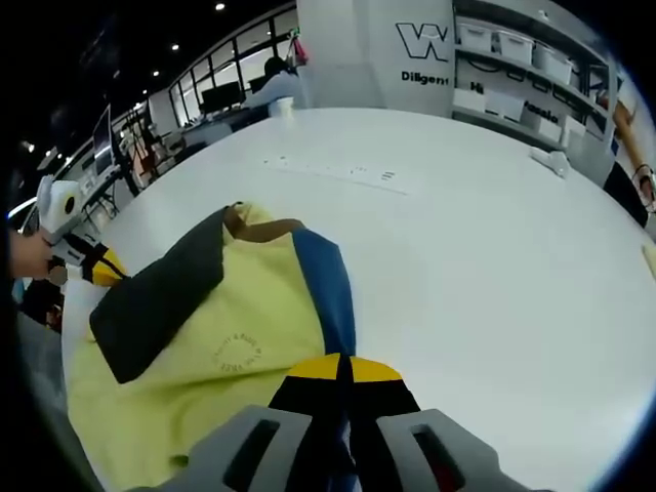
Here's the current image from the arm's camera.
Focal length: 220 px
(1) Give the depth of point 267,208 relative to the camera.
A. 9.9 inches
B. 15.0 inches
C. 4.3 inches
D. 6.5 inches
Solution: A
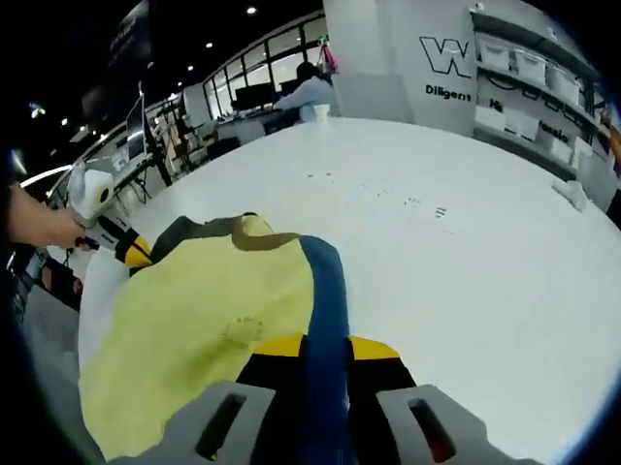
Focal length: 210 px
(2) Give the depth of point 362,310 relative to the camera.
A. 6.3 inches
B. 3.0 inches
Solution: A
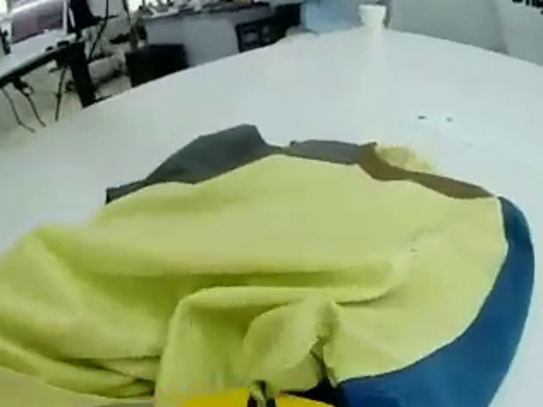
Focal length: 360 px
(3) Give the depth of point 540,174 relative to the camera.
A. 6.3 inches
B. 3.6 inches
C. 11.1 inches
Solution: C
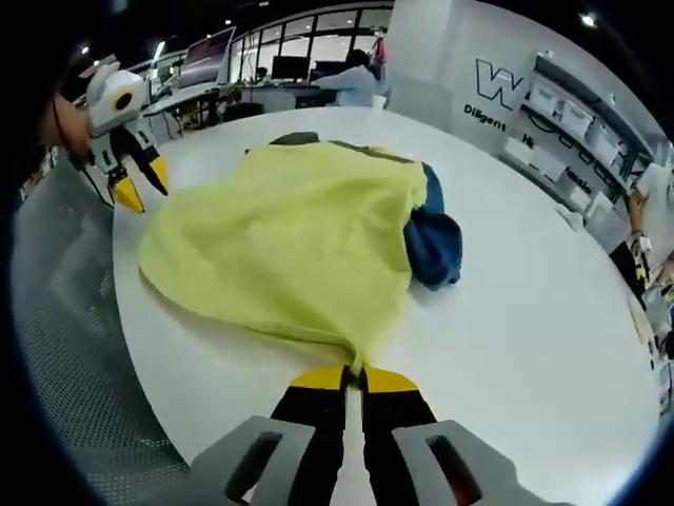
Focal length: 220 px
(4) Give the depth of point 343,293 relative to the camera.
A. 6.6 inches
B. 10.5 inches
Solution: A
